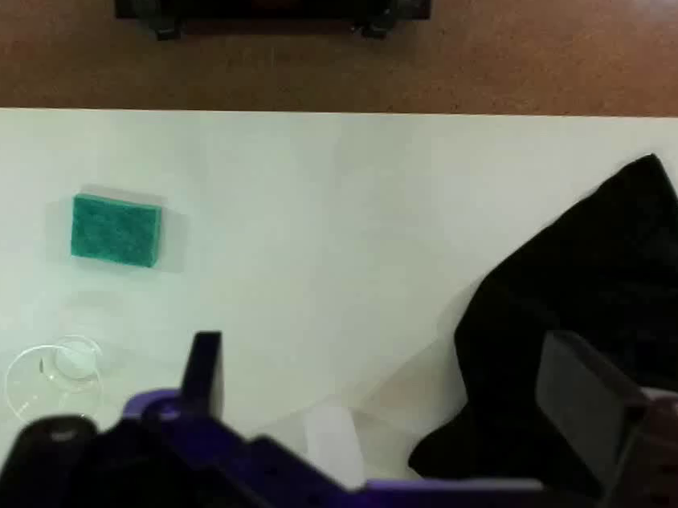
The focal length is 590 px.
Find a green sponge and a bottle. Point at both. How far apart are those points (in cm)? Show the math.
Green sponge: at (116, 231), depth ≈ 57.9 cm
Bottle: at (332, 445), depth ≈ 58.0 cm
Difference across the image ≈ 30.0 cm
Depth difference = 58.0 - 57.9 = 0.1 cm
Distance = √(difference across the image² + depth difference²) = √(30.0² + 0.1²) = 30.0 cm
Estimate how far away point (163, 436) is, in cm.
10.8
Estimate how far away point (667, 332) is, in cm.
57.4
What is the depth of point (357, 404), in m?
0.657
